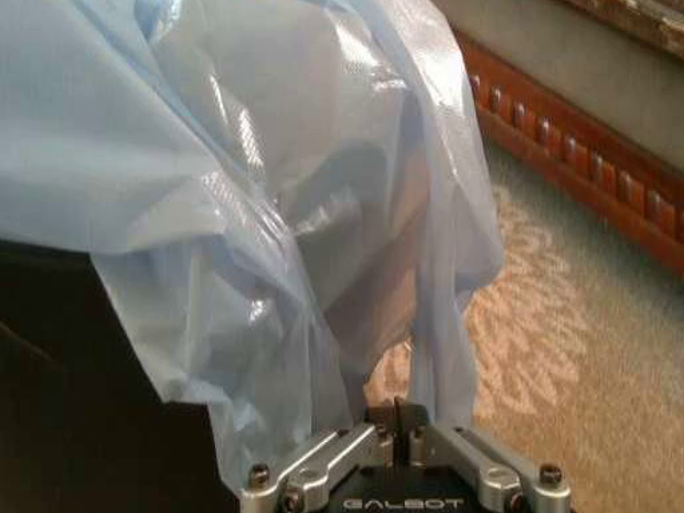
**Find the depth of the point at (577, 246). No need to be exact.**
671 mm.

**Would the point at (469, 15) be more than 520 mm from the camera in this shot? Yes or no?**
Yes.

**Would the point at (619, 444) be farther from the viewpoint than the point at (517, 261)? Yes or no?**
No.

**Tell me how far into the scene the point at (553, 148) sits, measured from the camera. No need to be exact.**
596 mm.

**Could you check which is nearer to the camera, the point at (468, 35) or the point at (657, 352)?**
The point at (657, 352).

**how far away is the point at (517, 261) from the point at (553, 148)
No need to be exact.**
127 mm.

